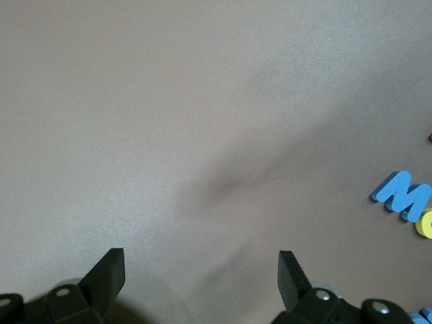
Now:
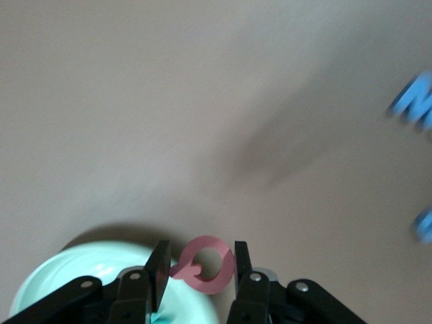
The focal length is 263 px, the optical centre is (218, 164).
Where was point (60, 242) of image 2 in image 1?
hidden
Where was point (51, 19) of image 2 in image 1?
[41, 81]
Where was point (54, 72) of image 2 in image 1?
[36, 129]
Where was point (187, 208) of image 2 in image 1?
[154, 280]
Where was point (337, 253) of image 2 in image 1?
out of view
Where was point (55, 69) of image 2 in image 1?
[37, 127]
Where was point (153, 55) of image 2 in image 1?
[134, 123]
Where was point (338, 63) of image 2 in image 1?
[319, 148]
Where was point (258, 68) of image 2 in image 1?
[237, 146]
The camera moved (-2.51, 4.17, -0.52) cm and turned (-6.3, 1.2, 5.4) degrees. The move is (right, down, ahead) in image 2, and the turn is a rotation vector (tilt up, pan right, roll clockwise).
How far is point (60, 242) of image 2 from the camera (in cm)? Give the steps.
In image 1: hidden, so can't triangulate
Estimated depth ≈ 26.2 cm
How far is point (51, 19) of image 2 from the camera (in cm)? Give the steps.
In image 1: (41, 81)
Lens distortion: small
With the camera's turn undone = (41, 81) rotated by (6.3, -1.2, -5.4) degrees = (17, 65)
Parallax in y = 65 − 19 = 46 px
Pixels from centre = 65 − 164 = -99 px
Depth = (focal length × move down − pixels from centre × move ahead) / parallax = (263 × 4.17 − (-99) × (-0.52)) / 46 = (1096.71 − 51.48) / 46 = 1045.23 / 46 = 22.7 cm
